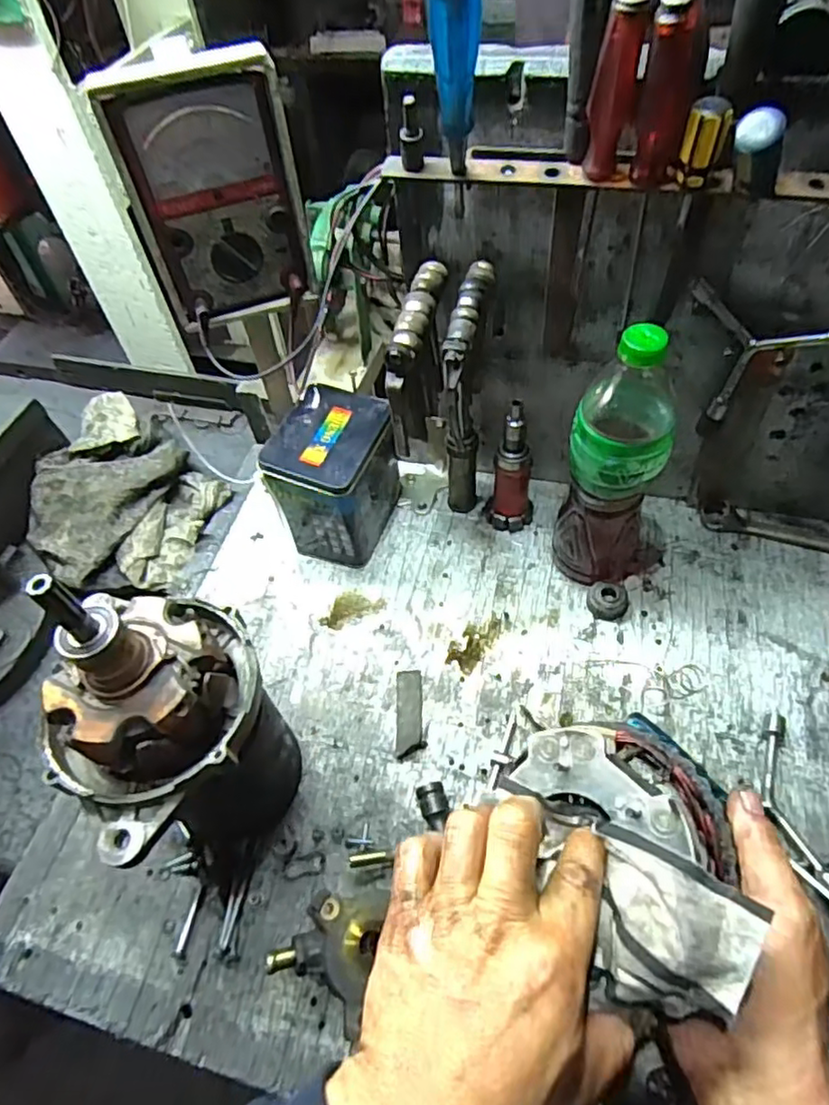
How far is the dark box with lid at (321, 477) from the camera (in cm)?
65.6
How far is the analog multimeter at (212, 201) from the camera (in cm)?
47.4
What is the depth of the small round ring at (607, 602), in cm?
61.1
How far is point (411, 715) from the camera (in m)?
0.570
